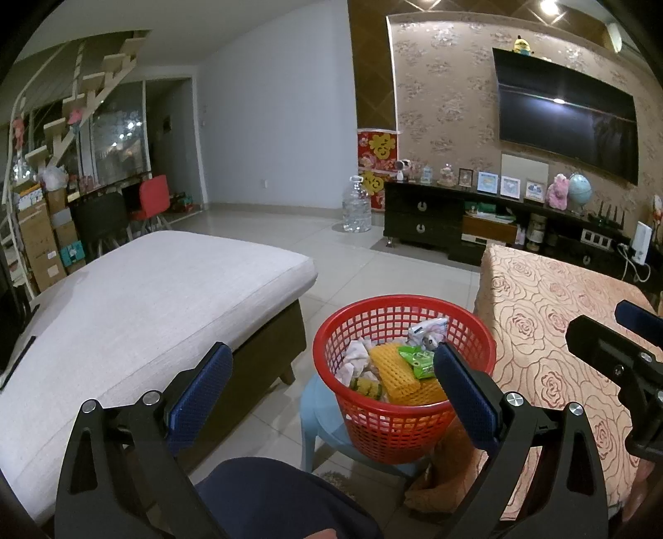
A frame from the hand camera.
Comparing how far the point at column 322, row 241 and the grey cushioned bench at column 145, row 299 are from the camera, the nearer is the grey cushioned bench at column 145, row 299.
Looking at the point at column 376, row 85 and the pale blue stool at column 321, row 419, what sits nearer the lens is the pale blue stool at column 321, row 419.
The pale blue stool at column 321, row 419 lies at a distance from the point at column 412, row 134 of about 6 ft.
